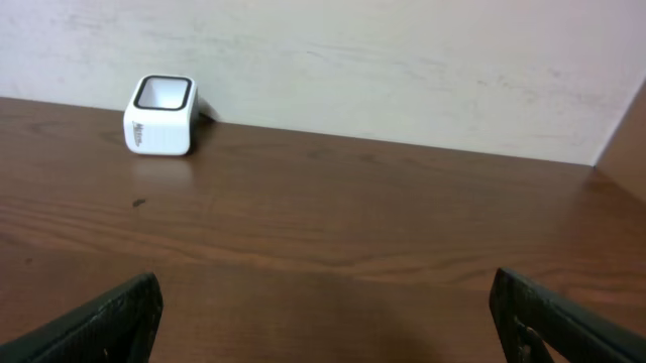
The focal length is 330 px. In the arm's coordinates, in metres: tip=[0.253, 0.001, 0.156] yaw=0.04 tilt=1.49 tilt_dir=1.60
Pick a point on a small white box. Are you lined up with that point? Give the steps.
Small white box: pixel (163, 111)
Going straight down, the gripper lands: below the picture
Error right in the picture ≈ -0.216 m
Error up in the picture ≈ 0.377 m
Picture right, in the arm's axes = (cos(yaw), sin(yaw)) = (cos(0.04), sin(0.04)) = (0.999, 0.040)
Picture up, in the arm's axes = (-sin(yaw), cos(yaw)) = (-0.040, 0.999)
Move = error right × picture right + error up × picture up = -0.216 × (0.999, 0.040) + 0.377 × (-0.040, 0.999) = (-0.231, 0.368) m
Goal = tip + move = (0.253, 0.001) + (-0.231, 0.368) = (0.022, 0.369) m
Length of the move = √((-0.231)² + 0.368²) = 0.434 m
Lined up (within 0.02 m)? 0.434 ≥ 0.02, so no
